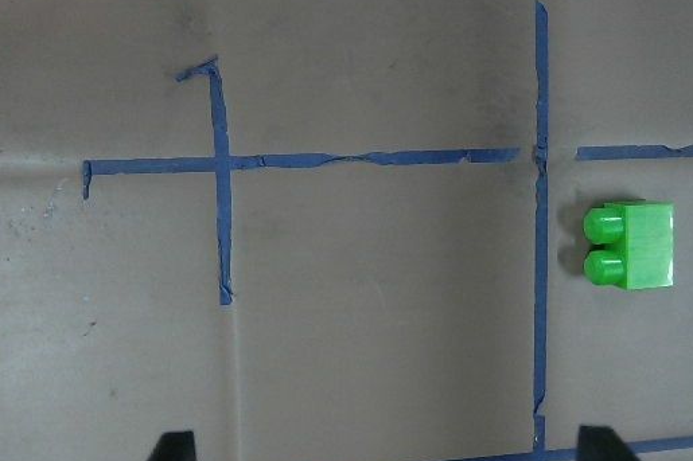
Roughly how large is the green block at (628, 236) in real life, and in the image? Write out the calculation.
Real size ≈ 6.4 cm
Opposite edges: (628, 202), (628, 289)
Apparent size = 289 - 202 = 87 px
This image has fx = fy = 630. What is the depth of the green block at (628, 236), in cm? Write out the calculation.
Distance from the camera = focal length × real size / apparent size = 630 × 6.4 / 87 = 46.3 cm
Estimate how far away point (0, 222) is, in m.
0.42
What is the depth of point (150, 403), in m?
0.45
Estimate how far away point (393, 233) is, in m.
0.46
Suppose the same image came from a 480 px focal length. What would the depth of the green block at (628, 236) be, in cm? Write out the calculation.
Distance from the camera = focal length × real size / apparent size = 480 × 6.4 / 87 = 35.3 cm
